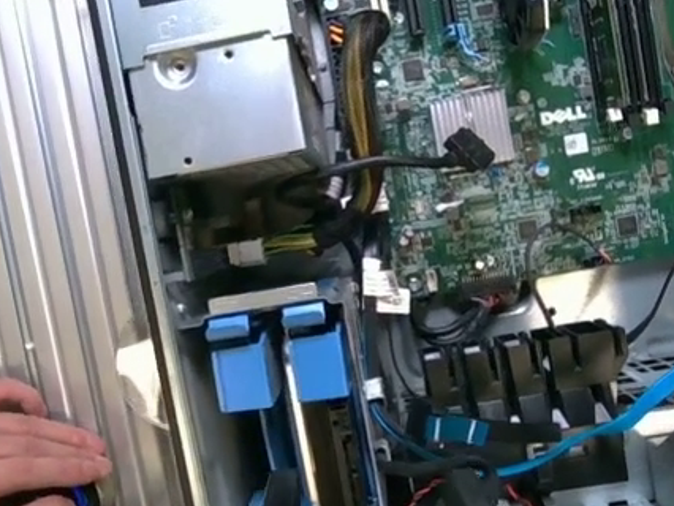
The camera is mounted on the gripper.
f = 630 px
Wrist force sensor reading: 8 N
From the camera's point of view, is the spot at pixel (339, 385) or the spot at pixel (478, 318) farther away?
The spot at pixel (478, 318)

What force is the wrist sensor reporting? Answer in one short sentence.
The wrist sensor is reporting 8 N.

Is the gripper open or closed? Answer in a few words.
Can't tell; no gripper jaws clearly visible.

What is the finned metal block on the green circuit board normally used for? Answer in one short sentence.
It is a heat sink, used to draw heat away from a chip.

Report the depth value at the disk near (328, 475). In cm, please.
About 25.9 cm

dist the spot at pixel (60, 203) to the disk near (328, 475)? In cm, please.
About 28.0 cm

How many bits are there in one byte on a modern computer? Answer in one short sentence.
A byte has eight bits.

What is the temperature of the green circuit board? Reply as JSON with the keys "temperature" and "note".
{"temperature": null, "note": "The photo can't show how warm the board is."}

